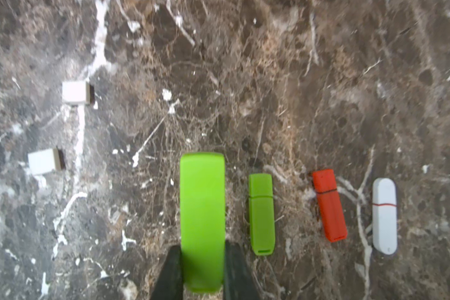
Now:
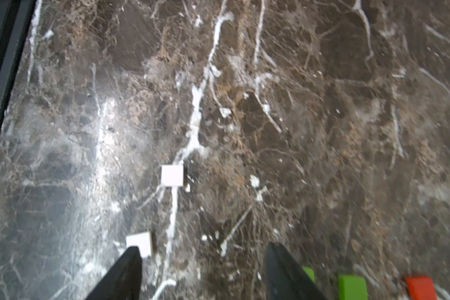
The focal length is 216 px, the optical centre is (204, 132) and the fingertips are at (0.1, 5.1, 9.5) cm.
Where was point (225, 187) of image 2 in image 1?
[136, 103]
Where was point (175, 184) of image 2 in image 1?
[77, 100]
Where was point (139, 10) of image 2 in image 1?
out of view
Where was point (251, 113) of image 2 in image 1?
[162, 26]
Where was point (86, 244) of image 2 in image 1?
out of view
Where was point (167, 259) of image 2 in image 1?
[77, 174]
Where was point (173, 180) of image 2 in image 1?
[75, 96]
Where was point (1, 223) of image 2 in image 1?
out of view
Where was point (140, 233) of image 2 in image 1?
[43, 150]
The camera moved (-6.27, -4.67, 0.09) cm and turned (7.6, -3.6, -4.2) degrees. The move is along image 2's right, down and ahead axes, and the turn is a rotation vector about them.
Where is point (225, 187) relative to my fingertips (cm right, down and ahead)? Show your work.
Same point in image 1: (136, 103)
Lens distortion: small
Corrected for the turn = (136, 103) rotated by (-7.6, 3.6, 4.2) degrees = (152, 128)
Shift in x = 152 - 225 = -73 px
Pixels from centre = 152 - 204 = -52 px
Depth = (focal length * move right - pixels from centre * move ahead) / shift = (216 * (-6.27) - (-52) * 0.09) / (-73) = (-1354.32 - (-4.68)) / (-73) = -1349.64 / (-73) = 18.5 cm
Right of the camera ≈ 1.8 cm
Down from the camera ≈ 4.4 cm
From the fingertips = (right, down, depth) - fingertips = (1.8, 4.4, 18.5) - (0.1, 5.1, 9.5) = (1.7, -0.7, 9.0) cm
Would the fingertips close on that exact spot? no
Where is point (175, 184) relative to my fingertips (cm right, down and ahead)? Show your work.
Same point in image 1: (77, 100)
Lens distortion: small
Corrected for the turn = (77, 100) rotated by (-7.6, 3.6, 4.2) degrees = (98, 121)
Shift in x = 98 - 175 = -77 px
Pixels from centre = 98 - 204 = -106 px
Depth = (focal length * move right - pixels from centre * move ahead) / shift = (216 * (-6.27) - (-106) * 0.09) / (-77) = (-1354.32 - (-9.54)) / (-77) = -1344.78 / (-77) = 17.5 cm
Right of the camera ≈ -2.4 cm
Down from the camera ≈ 3.9 cm
From the fingertips = (right, down, depth) - fingertips = (-2.4, 3.9, 17.5) - (0.1, 5.1, 9.5) = (-2.5, -1.2, 8.0) cm
Would the fingertips close on that exact spot? no
